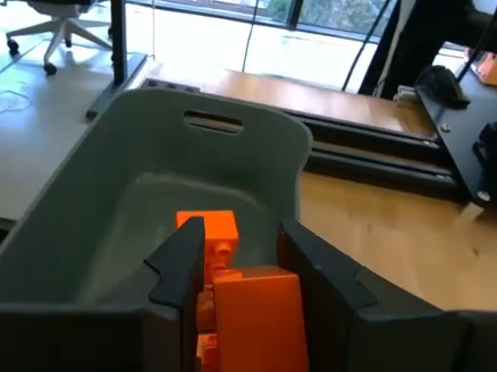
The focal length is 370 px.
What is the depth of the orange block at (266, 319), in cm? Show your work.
Actual span ≈ 1.8 cm
Edges: (217, 323), (302, 317)
Span in pixels = √((302 − 217)² + (323 − 317)²) = 85 px
Distance from the camera = focal length × actual span / span in pixels = 370 × 1.8 / 85 = 7.8 cm
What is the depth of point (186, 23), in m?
2.840
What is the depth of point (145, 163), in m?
0.312
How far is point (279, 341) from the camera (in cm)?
7.3
